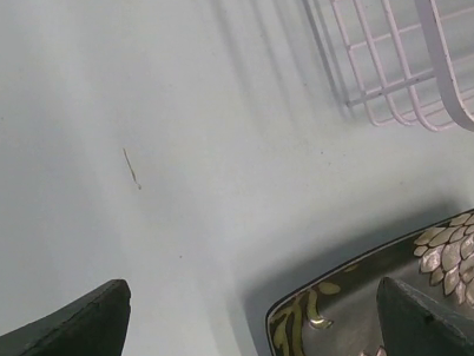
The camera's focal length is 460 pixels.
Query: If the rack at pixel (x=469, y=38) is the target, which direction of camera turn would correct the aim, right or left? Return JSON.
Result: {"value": "right"}
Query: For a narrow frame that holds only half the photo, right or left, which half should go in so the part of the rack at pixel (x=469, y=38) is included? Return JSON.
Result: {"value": "right"}
